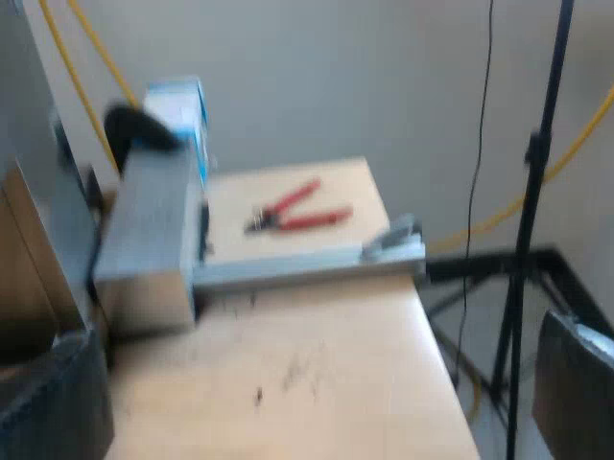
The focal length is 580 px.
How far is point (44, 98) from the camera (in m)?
0.50
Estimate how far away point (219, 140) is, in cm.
138.8
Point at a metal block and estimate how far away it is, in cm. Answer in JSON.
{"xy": [148, 256], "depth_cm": 55.5}
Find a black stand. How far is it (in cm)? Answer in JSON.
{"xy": [521, 267], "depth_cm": 107.4}
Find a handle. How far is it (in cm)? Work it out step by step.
Location: (331, 218)
Edge pixels: (277, 228), (352, 213)
Apparent size = √((352 − 277)² + (228 − 213)²) = 76 px
Real size ≈ 9.6 cm
Depth = focal length × real size / apparent size = 580 × 9.6 / 76 = 73.3 cm
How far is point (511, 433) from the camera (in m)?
1.15
